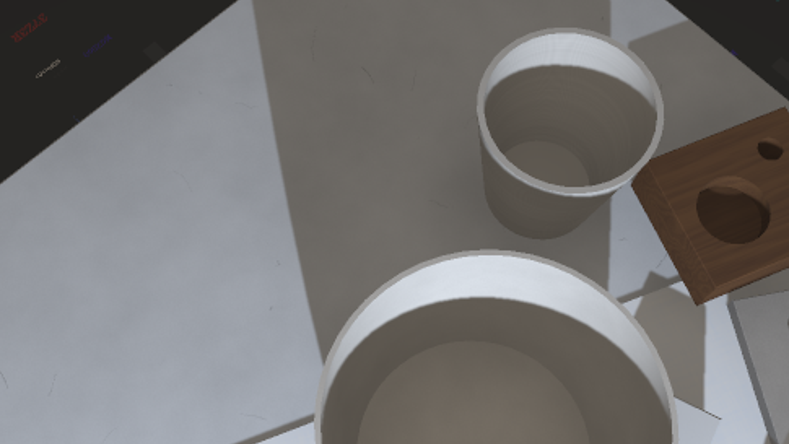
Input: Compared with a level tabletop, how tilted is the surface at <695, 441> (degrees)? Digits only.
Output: 0
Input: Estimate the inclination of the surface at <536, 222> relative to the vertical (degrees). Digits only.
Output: 8
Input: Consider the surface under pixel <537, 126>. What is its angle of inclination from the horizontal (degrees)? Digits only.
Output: 82
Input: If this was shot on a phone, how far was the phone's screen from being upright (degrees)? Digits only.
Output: 68
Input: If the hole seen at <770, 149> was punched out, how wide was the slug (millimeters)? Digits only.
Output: 12
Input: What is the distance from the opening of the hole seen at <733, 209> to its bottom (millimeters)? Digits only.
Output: 11
